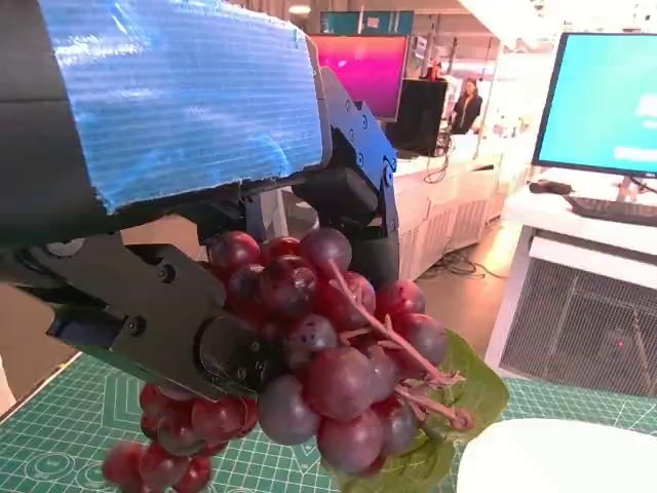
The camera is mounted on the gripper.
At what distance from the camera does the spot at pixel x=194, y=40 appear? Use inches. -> I'd say 2.4 inches.
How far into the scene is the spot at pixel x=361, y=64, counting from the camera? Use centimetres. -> The spot at pixel x=361, y=64 sits about 171.7 centimetres away.
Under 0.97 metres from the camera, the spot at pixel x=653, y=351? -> No.
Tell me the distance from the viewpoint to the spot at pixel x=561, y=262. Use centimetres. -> Looks like 110.8 centimetres.
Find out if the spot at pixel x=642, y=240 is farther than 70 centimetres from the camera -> Yes.
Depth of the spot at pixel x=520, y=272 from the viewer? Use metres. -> The spot at pixel x=520, y=272 sits about 1.297 metres away.
